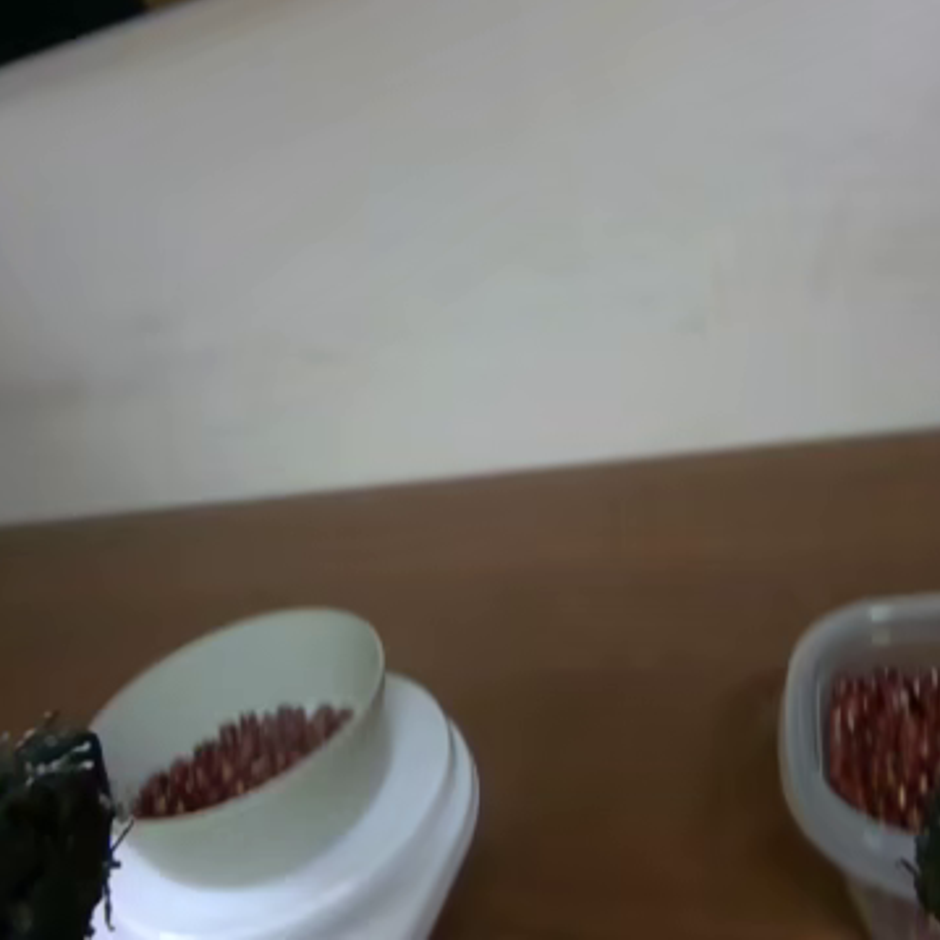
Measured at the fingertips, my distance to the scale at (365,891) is 237 mm.
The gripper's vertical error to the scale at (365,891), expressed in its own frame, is 186 mm down.
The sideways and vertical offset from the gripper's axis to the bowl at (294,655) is 106 mm left and 161 mm down.
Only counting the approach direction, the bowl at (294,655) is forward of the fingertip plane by 236 mm.
